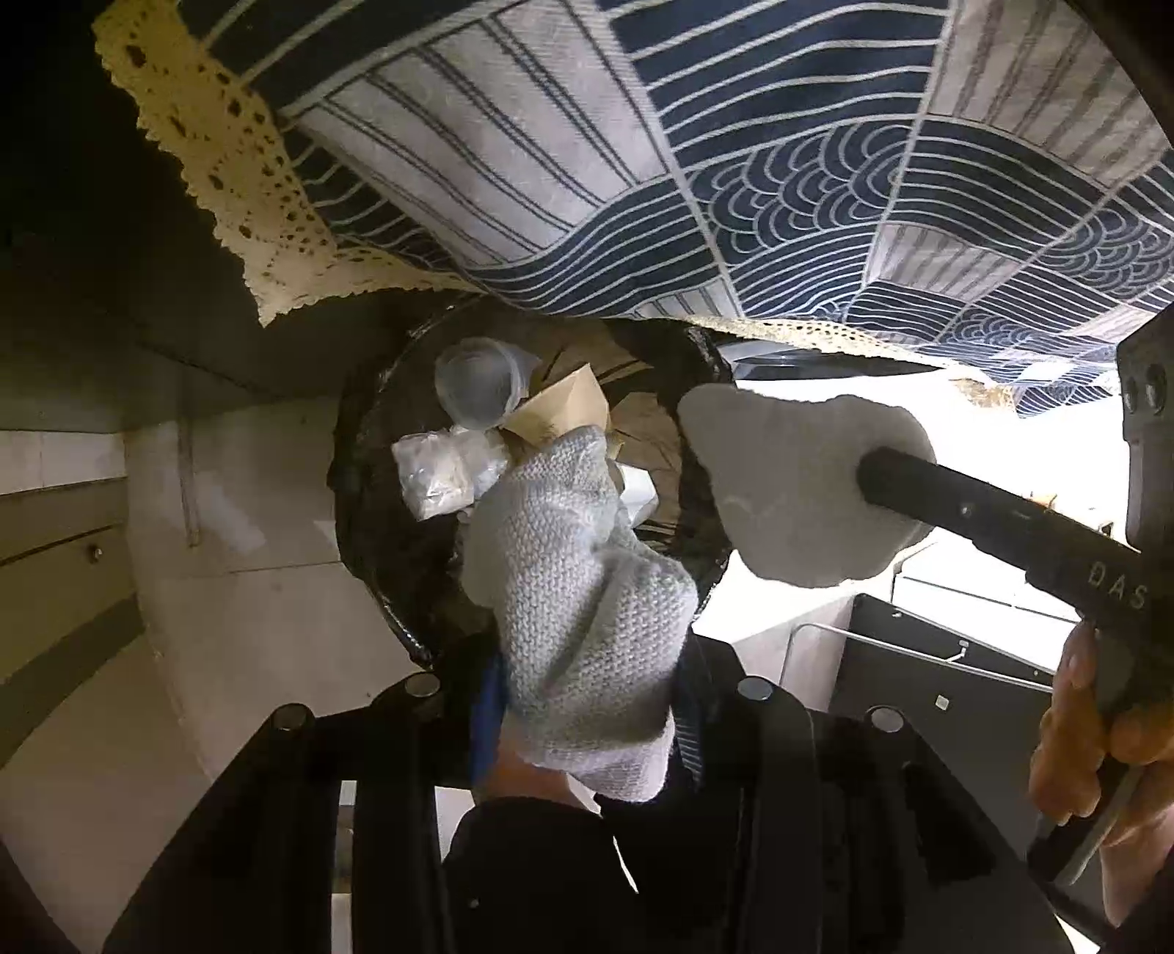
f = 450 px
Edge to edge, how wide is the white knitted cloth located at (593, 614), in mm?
~43 mm
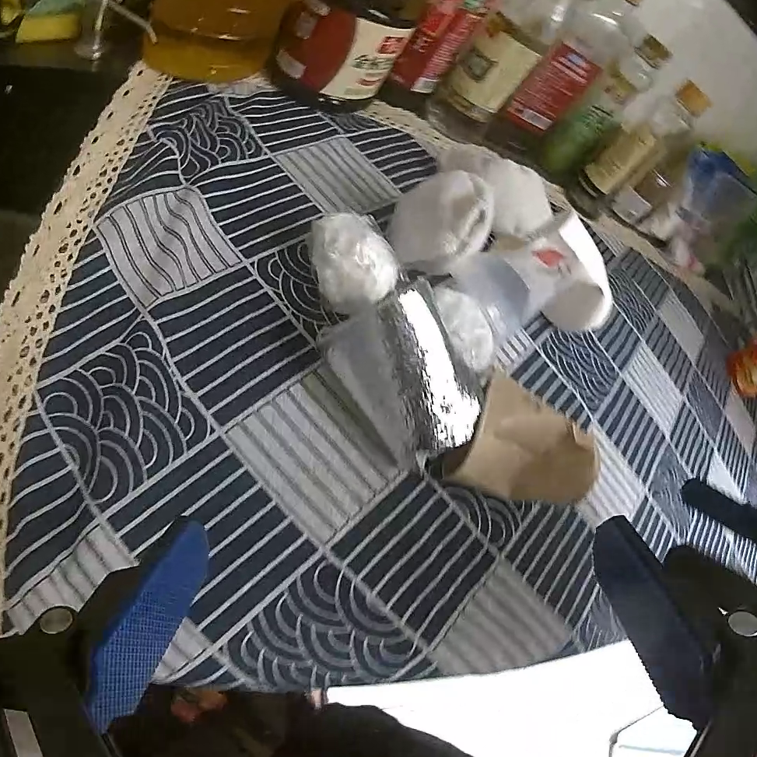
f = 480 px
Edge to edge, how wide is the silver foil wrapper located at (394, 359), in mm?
~53 mm
